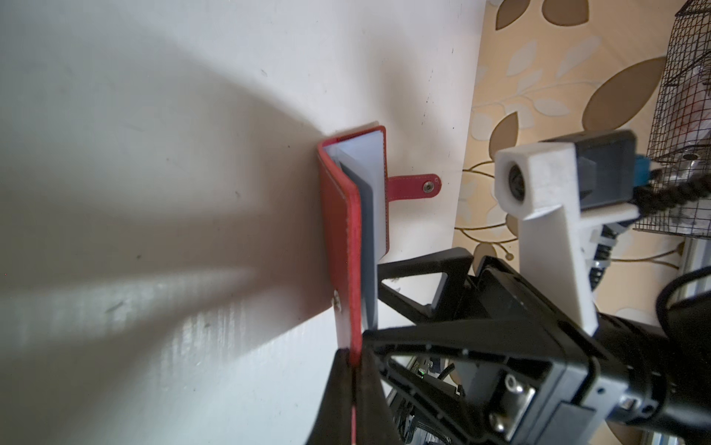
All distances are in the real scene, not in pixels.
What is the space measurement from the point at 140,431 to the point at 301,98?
0.432 ft

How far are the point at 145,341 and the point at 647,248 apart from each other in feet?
2.440

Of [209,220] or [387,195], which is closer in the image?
[209,220]

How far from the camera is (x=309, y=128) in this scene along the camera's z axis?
0.124 meters

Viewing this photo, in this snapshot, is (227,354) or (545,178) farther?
(545,178)

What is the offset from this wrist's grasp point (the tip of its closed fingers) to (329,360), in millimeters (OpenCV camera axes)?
(-18, 44, 84)

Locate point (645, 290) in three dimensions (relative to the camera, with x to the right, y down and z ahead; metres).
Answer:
(0.561, 0.124, 0.477)

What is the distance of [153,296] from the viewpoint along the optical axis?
3.13 inches

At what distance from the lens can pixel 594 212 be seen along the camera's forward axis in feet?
0.429

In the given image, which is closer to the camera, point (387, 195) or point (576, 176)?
point (576, 176)

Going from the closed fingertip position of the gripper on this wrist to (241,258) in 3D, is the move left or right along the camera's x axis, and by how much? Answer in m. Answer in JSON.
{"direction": "left", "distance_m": 0.047}

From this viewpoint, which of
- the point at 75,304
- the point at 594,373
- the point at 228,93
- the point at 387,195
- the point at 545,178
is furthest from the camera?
the point at 387,195

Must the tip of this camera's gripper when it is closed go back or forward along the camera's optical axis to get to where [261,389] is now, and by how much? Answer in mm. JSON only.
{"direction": "forward", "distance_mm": 30}

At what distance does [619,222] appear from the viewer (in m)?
0.138

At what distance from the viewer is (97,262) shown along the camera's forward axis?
0.218ft

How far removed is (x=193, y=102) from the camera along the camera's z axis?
78mm

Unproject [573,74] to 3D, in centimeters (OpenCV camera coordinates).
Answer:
(46.8, -29.5, 53.0)

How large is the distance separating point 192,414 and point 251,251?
6.2cm

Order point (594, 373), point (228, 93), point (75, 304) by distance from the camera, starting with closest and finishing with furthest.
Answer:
point (75, 304)
point (228, 93)
point (594, 373)

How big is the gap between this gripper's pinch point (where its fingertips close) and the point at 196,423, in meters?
0.068

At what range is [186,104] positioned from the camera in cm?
7.7

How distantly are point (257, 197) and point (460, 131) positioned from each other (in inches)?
19.23

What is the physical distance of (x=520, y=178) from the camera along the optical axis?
0.142m

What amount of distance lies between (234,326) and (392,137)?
174mm

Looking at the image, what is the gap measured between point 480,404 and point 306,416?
109 mm

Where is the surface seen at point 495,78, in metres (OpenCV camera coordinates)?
(0.342, -0.324, 0.601)

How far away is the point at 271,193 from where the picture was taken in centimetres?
11.0
